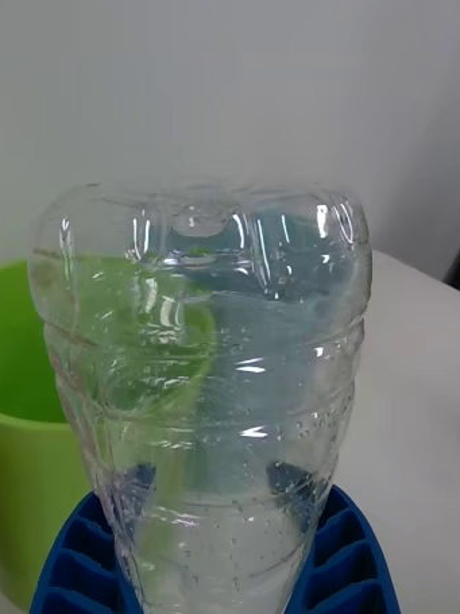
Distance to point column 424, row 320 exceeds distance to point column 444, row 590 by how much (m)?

about 0.337 metres

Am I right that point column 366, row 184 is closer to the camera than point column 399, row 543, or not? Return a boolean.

false

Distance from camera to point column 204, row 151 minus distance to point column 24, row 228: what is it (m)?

about 0.104 metres

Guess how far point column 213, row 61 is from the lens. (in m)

about 0.481 metres

